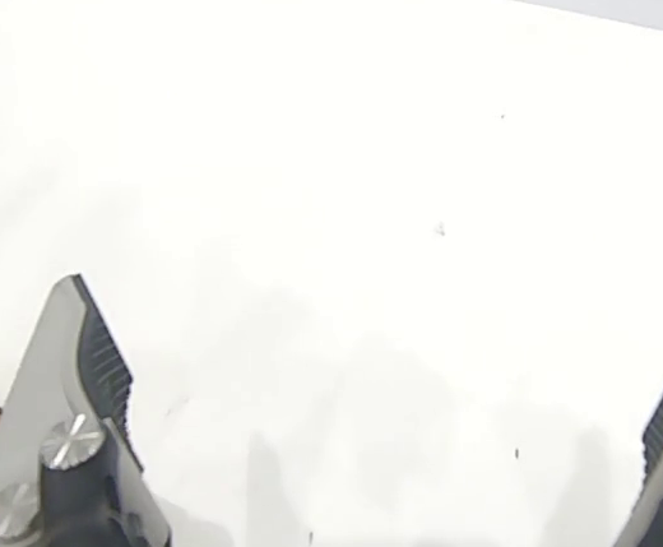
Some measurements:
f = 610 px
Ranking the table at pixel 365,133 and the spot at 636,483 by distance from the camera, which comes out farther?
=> the table at pixel 365,133
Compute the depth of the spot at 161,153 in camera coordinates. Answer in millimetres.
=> 347 mm
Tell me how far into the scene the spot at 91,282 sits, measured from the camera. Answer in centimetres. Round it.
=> 30 cm
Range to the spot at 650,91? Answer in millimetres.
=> 308 mm
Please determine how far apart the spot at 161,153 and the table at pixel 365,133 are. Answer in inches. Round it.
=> 5 in
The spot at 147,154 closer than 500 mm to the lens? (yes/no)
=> yes
